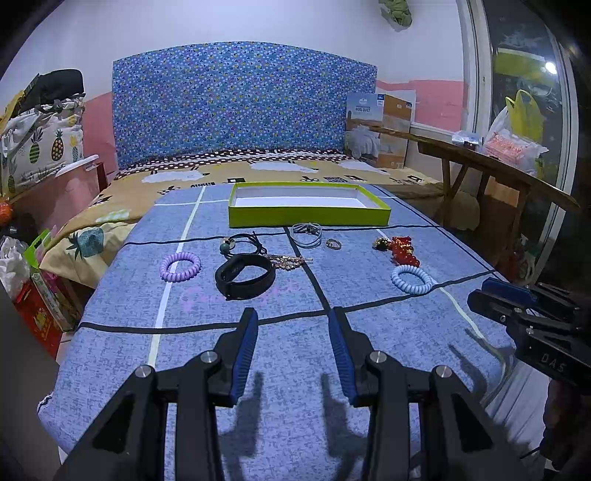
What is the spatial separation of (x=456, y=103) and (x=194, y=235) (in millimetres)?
1652

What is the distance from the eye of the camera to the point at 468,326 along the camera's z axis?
0.603ft

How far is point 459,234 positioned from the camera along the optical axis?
1.006 m

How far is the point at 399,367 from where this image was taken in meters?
0.069

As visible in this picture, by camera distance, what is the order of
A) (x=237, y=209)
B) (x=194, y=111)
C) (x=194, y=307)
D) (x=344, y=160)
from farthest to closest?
(x=344, y=160) → (x=194, y=111) → (x=237, y=209) → (x=194, y=307)

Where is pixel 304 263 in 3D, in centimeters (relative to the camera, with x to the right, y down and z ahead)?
(1.5, 1.1, 27.3)

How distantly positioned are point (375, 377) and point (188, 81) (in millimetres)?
1654

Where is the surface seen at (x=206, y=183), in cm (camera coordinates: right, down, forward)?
(-33.0, -27.2, 80.1)

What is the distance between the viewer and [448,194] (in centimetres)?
81.2

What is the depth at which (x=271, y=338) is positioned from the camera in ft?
0.577

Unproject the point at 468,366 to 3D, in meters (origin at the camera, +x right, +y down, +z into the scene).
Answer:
(0.161, 0.102, 0.142)

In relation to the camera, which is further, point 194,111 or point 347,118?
point 347,118

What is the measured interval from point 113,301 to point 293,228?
0.264 meters

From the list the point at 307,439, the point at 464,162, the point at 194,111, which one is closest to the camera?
the point at 307,439

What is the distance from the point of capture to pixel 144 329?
0.544ft

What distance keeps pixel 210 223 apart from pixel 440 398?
0.369m

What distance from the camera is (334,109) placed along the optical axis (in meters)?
1.445

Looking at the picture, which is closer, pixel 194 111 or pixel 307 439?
pixel 307 439

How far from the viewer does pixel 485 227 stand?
3.143 ft

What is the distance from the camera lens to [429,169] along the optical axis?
1280mm

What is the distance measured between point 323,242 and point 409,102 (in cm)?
153.8

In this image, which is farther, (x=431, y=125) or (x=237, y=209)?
(x=431, y=125)

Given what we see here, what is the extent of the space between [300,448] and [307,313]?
4.70 inches
